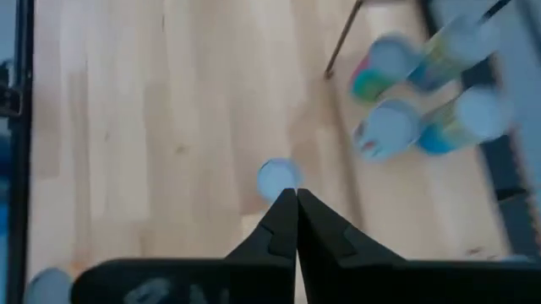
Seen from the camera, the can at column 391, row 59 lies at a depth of 363 mm.
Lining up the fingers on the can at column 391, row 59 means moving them 151 mm to the right and 42 mm up.
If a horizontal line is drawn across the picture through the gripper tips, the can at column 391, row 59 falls above it.
